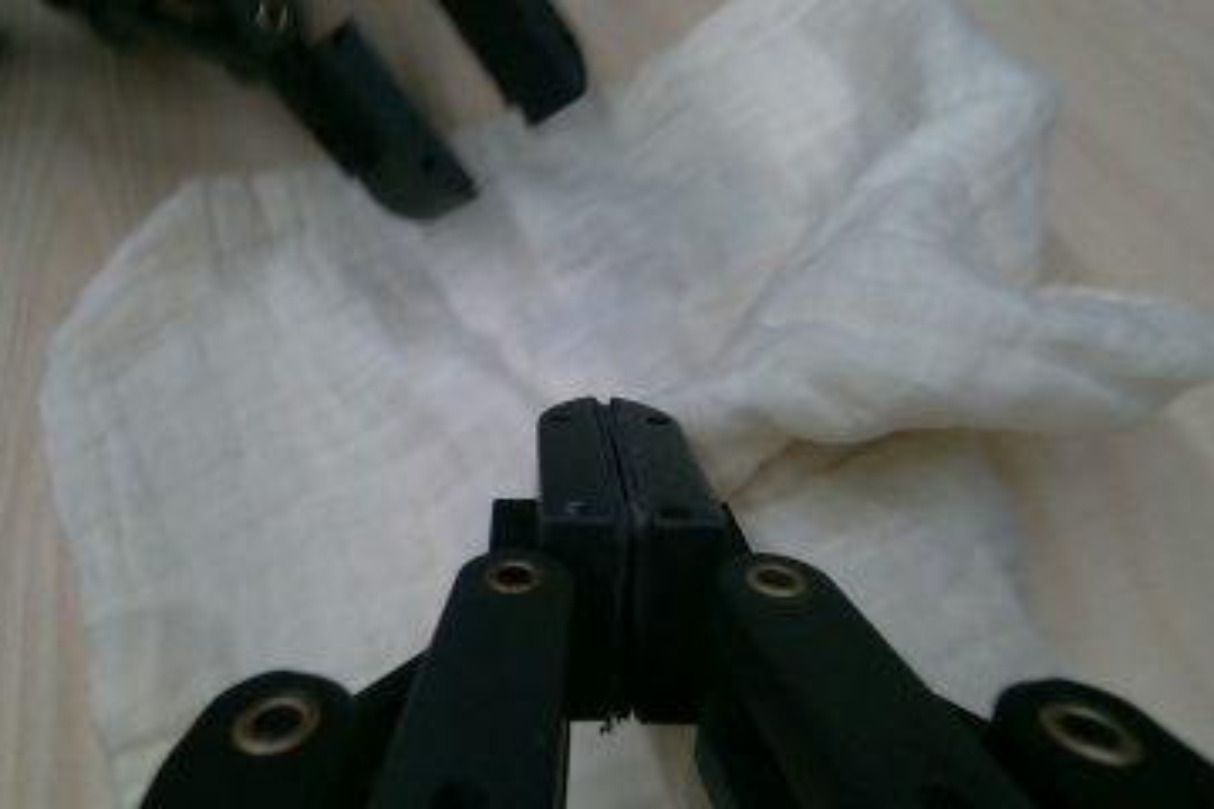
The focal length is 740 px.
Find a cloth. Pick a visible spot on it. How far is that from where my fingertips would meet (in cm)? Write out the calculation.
Where the fingertips would meet: pixel (586, 447), depth ~ 11.2 cm
Cloth: pixel (740, 251), depth ~ 16.7 cm
Forward = object depth - fingertip depth = 16.7 - 11.2 = 5.5 cm
Right of the fingertips ~ 3.9 cm
Down from the fingertips ~ -4.1 cm
Straight-line distance = sqrt(forward**2 + right**2 + down**2) = sqrt(5.5**2 + 3.9**2 + (-4.1)**2) = 7.9 cm
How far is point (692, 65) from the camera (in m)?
0.198
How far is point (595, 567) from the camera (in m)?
0.075
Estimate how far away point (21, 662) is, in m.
0.139
